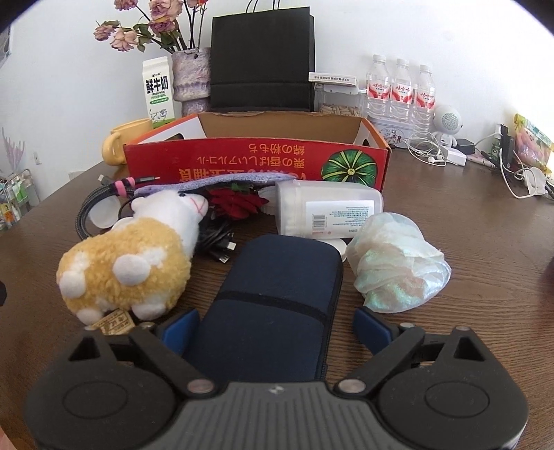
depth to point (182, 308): 16.9 cm
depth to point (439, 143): 54.7 cm
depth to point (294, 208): 19.2 cm
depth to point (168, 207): 17.9 cm
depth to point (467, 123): 51.8 cm
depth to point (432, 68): 46.4 cm
